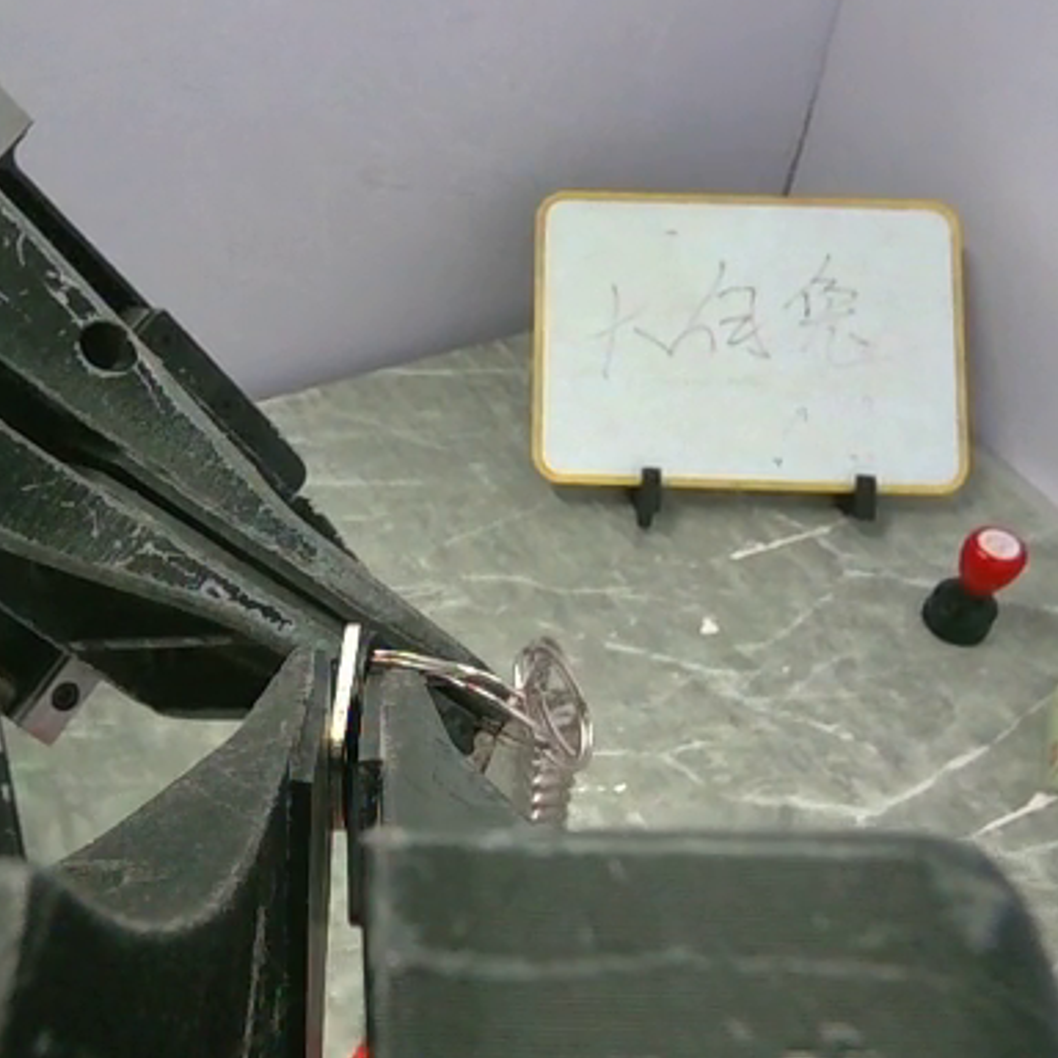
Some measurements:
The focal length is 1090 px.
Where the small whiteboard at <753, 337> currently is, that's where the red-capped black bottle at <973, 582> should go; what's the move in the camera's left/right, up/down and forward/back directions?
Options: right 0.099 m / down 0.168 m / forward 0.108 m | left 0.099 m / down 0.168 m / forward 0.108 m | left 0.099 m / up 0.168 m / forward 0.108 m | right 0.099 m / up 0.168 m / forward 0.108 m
left 0.099 m / up 0.168 m / forward 0.108 m
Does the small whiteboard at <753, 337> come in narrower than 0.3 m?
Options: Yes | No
Yes
